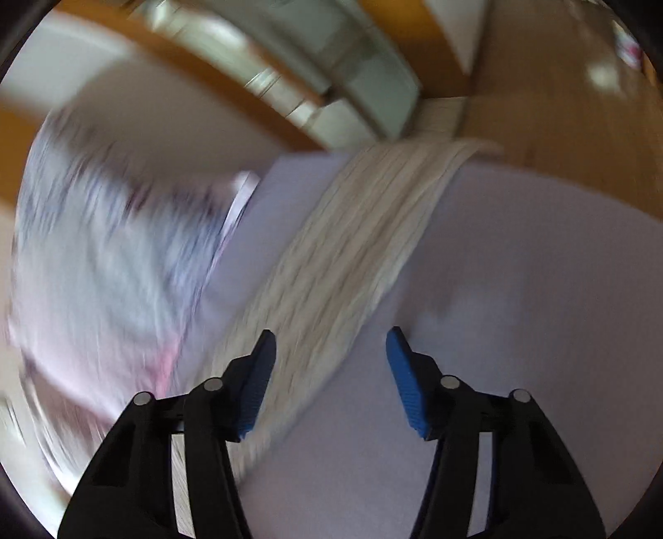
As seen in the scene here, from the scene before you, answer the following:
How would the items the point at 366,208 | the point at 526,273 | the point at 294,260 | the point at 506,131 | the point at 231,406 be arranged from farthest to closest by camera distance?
the point at 506,131
the point at 294,260
the point at 366,208
the point at 526,273
the point at 231,406

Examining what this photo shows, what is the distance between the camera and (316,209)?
22.5cm

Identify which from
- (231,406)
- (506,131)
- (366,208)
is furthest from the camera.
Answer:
(506,131)

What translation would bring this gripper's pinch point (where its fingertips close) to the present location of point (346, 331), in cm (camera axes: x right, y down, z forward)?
(0.9, 0.2, 3.3)

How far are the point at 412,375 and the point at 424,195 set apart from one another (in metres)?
0.120

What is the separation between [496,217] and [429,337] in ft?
0.255

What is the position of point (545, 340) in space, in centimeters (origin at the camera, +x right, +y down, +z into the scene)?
(10.1, 3.2, 8.5)

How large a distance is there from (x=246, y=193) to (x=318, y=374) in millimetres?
221

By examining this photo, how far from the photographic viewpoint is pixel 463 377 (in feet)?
0.351

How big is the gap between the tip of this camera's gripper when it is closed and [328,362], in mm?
40

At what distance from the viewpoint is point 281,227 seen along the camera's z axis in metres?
0.245

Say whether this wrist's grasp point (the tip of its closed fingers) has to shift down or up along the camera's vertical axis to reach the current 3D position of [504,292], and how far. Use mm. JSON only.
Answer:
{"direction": "up", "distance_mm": 26}

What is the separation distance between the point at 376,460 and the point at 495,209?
16.0cm

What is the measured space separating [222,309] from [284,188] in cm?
14.9

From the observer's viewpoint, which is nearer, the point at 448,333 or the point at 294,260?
the point at 448,333

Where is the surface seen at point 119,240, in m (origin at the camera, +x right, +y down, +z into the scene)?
(-0.220, -0.032, 0.198)

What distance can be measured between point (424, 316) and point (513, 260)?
0.191 ft

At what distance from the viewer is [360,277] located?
17.1cm

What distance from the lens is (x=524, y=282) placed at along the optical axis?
0.333 feet

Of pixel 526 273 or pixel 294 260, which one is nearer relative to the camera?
pixel 526 273

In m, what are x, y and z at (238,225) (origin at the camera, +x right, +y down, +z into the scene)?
(-0.113, -0.057, 0.298)

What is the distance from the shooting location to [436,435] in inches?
2.57

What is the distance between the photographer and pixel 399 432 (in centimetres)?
11.5

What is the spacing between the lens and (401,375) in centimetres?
9.5

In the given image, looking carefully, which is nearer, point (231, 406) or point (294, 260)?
point (231, 406)

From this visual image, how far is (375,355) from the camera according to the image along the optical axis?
144mm

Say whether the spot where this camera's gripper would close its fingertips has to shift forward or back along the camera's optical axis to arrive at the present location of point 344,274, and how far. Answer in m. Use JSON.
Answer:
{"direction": "forward", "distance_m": 0.051}
